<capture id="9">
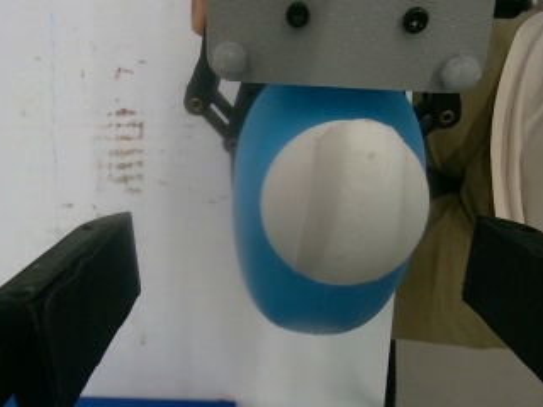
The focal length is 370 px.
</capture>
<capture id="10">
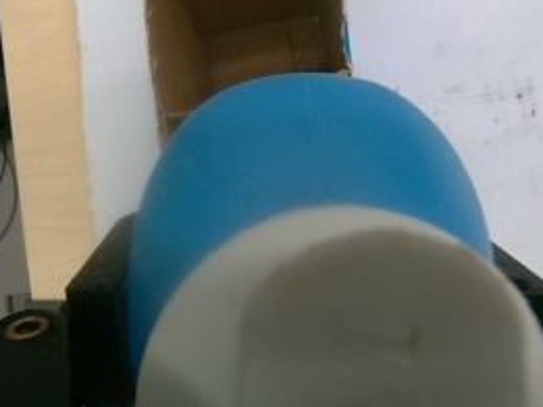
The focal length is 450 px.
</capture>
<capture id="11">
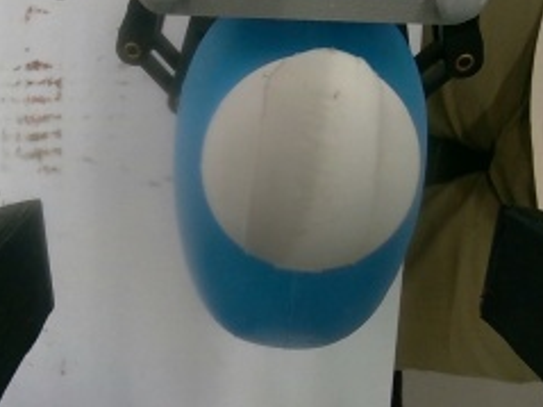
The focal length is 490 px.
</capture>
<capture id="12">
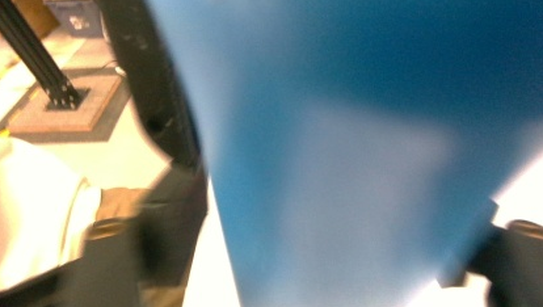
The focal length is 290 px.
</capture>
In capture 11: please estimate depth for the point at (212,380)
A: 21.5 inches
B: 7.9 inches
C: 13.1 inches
C
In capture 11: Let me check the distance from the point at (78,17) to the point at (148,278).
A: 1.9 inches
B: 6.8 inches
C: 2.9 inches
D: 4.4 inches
B
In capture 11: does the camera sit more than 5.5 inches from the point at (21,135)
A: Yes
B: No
A
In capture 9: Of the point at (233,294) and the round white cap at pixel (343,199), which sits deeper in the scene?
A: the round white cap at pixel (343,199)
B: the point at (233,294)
B
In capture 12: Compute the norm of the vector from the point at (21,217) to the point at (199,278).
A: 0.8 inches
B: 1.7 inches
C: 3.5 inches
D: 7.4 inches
D
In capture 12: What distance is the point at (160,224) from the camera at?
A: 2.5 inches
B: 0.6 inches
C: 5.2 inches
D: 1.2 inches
A
